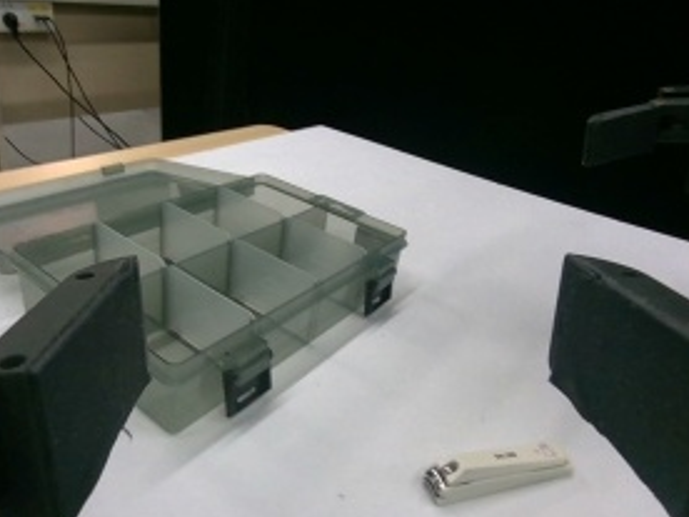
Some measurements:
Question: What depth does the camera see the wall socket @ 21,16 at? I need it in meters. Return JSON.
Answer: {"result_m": 1.405}

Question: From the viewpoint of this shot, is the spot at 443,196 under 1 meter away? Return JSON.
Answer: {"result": true}

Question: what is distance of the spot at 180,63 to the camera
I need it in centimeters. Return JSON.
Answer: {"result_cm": 144.8}

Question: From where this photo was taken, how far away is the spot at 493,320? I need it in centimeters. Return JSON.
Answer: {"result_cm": 35.5}

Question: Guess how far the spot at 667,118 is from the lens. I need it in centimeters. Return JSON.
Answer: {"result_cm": 27.2}

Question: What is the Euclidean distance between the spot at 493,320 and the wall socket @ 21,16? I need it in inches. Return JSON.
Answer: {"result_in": 63.0}

